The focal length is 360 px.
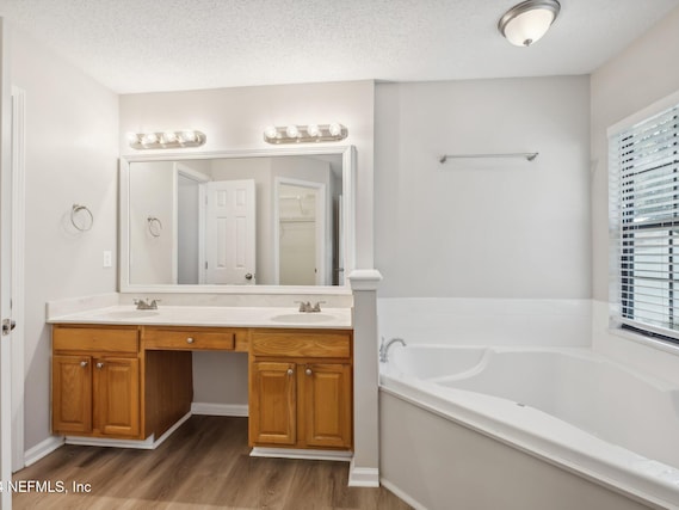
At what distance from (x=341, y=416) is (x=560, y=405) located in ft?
4.31

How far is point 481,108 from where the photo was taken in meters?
2.53

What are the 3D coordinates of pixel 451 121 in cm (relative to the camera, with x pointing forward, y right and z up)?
(255, 79, 94)

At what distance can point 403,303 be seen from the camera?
257cm

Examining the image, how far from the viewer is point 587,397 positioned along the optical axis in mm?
2090

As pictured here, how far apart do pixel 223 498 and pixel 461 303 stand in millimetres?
1807

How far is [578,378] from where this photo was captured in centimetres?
218

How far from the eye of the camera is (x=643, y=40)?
1989mm

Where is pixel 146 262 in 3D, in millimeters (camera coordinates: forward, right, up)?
(2729, -1444, -54)

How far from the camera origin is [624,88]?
6.98 ft

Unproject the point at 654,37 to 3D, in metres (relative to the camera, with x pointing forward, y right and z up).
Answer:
(1.92, 1.67, 1.15)

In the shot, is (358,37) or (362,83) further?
(362,83)

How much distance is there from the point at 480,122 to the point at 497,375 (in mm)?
1701

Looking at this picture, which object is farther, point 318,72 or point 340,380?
point 318,72

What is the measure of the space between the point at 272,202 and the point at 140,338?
1198mm

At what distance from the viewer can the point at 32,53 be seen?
2054 mm

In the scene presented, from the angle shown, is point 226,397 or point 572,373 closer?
point 572,373

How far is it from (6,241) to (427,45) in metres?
2.18

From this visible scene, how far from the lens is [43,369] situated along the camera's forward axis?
213 centimetres

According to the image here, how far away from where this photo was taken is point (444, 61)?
2.29 metres

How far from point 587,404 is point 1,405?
2.68 m
